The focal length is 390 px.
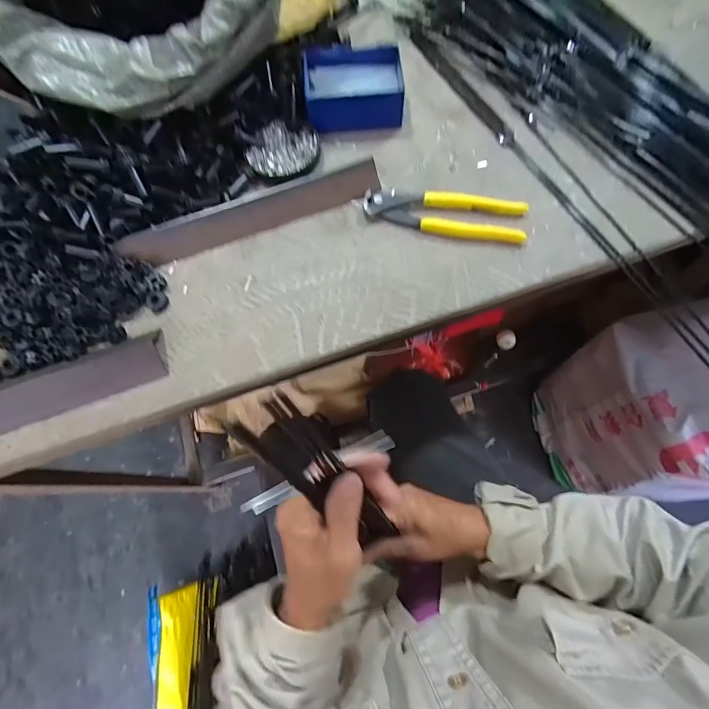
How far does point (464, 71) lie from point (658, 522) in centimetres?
53.8

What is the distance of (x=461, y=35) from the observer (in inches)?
20.08

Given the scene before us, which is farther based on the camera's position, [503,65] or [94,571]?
[94,571]

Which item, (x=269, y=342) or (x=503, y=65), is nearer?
(x=269, y=342)

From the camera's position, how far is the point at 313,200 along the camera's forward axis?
42.8cm

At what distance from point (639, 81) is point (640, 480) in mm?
712

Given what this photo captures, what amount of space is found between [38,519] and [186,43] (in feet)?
4.379

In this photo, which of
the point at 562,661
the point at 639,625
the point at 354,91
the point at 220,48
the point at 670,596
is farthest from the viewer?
the point at 354,91

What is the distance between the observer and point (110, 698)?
3.210 ft

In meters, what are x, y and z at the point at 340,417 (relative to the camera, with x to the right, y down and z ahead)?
(-0.037, 0.164, 1.023)

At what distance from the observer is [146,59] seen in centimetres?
37.1

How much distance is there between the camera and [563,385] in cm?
97.8

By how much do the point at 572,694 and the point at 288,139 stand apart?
1.734 ft

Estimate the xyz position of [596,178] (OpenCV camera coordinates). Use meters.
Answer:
(0.267, -0.194, 0.430)

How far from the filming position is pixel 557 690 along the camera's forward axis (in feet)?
0.677

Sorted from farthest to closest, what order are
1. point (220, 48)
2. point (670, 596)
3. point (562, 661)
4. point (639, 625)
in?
point (220, 48) → point (670, 596) → point (639, 625) → point (562, 661)

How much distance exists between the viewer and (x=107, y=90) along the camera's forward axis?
1.250 ft

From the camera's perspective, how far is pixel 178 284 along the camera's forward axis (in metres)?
0.398

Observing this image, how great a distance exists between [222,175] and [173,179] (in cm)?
5.2

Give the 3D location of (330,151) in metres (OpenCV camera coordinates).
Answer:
(-0.028, -0.238, 0.458)

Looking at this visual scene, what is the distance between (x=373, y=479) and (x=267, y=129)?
41.4cm

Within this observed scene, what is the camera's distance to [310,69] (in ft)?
1.505

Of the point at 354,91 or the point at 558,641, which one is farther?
the point at 354,91
